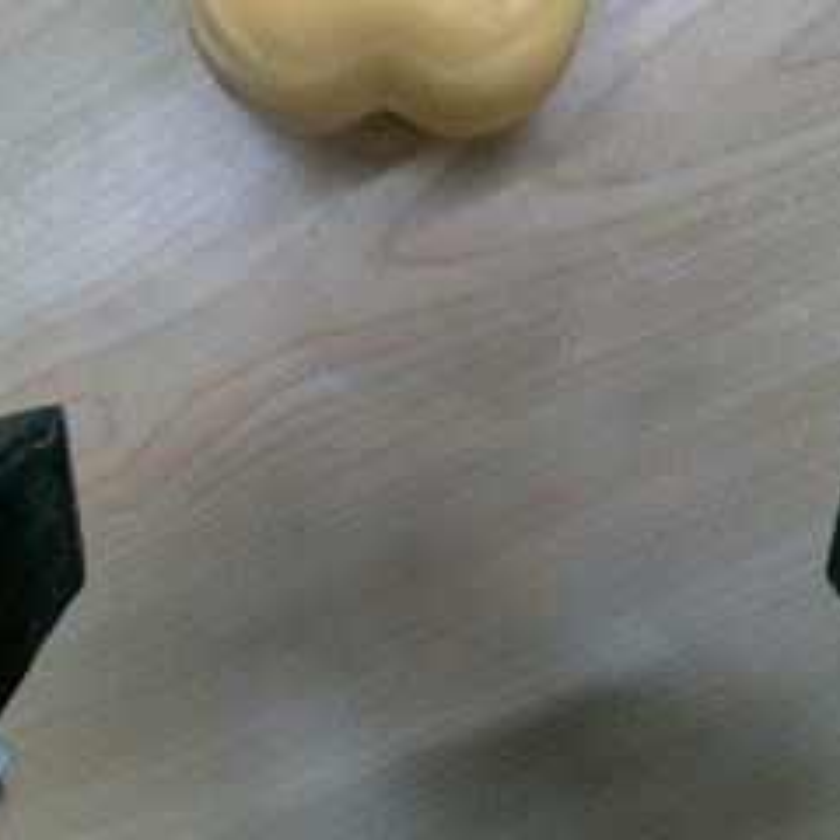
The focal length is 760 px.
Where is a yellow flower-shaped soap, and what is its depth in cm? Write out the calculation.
Position in the image: (386, 61)
Edge pixels: (211, 70), (565, 70)
Span in pixels = 565 - 211 = 354 px
Actual span ~ 4.4 cm
Distance from the camera = focal length * actual span / span in pixels = 760 * 4.4 / 354 = 9.4 cm
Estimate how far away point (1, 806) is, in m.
0.14
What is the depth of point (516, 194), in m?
0.12
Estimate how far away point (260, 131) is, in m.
0.12
